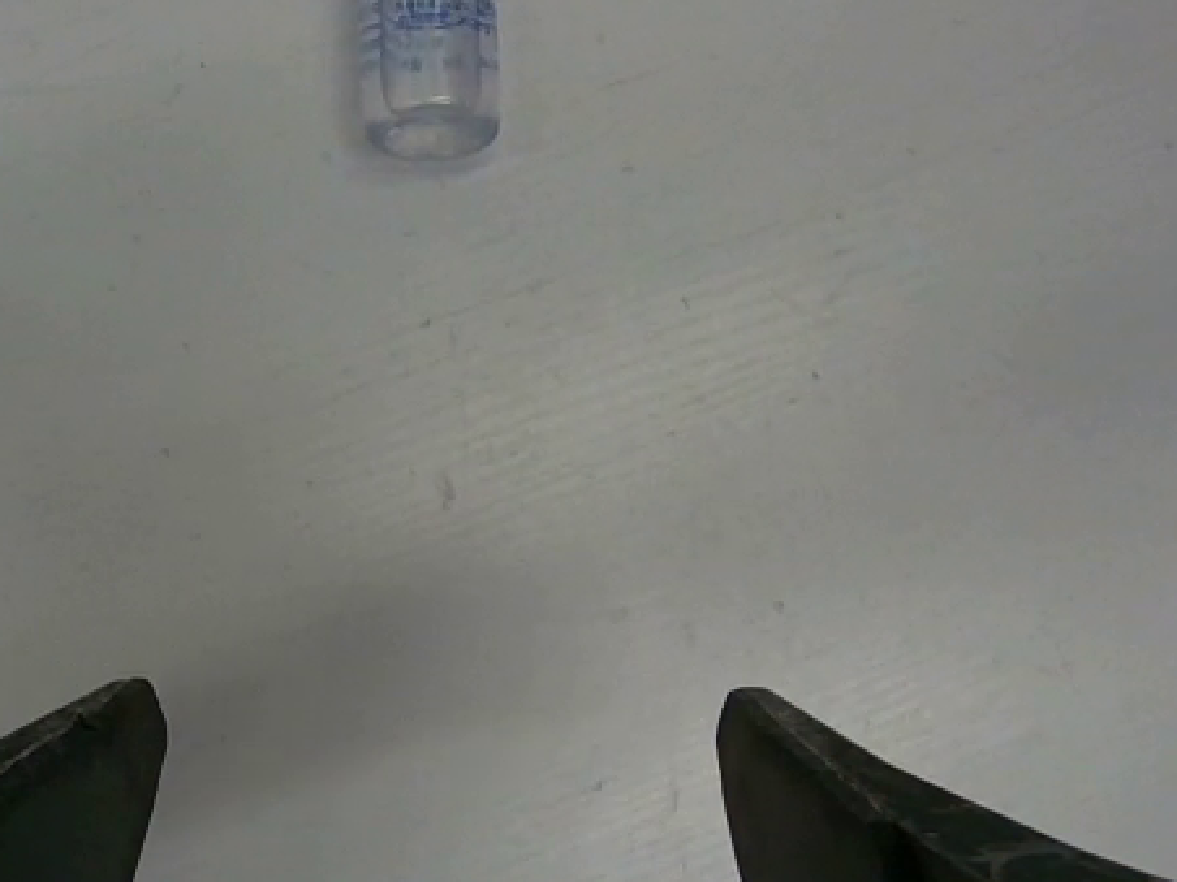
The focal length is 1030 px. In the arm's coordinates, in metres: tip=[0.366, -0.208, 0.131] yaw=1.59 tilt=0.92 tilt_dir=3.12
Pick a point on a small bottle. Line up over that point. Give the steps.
Small bottle: at (425, 9)
Going straight down, the gripper lands at: (429, 675)
Offset right in the image ≈ -0.002 m
Offset up in the image ≈ 0.151 m
Image right, in the arm's axes = (cos(yaw), sin(yaw)) = (cos(1.59), sin(1.59)) = (-0.019, 1.000)
Image up, in the arm's axes = (-sin(yaw), cos(yaw)) = (-1.000, -0.019)
Move = offset right · image right + offset up · image up = -0.002 · (-0.019, 1.000) + 0.151 · (-1.000, -0.019) = (-0.151, -0.005) m
Goal = tip + move = (0.366, -0.208) + (-0.151, -0.005) = (0.215, -0.213) m
Distance to move = √((-0.151)² + (-0.005)²) = 0.151 m
Lined up before moving (within 0.02 m)? 0.151 ≥ 0.02, so no
